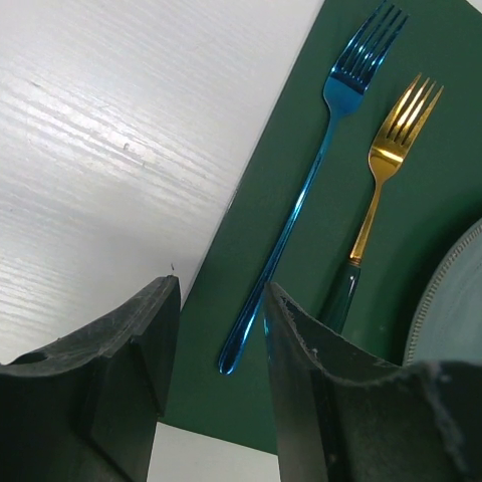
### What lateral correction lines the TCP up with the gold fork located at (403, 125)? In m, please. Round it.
right: 0.10

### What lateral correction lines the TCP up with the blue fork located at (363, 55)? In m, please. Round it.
right: 0.07

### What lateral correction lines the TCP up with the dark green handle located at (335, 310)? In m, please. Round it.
right: 0.06

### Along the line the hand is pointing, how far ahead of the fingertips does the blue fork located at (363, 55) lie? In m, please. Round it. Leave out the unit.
0.13

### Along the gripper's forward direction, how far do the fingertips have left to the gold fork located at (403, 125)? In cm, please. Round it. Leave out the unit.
12

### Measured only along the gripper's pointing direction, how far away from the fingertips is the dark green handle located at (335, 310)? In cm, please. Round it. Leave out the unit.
3

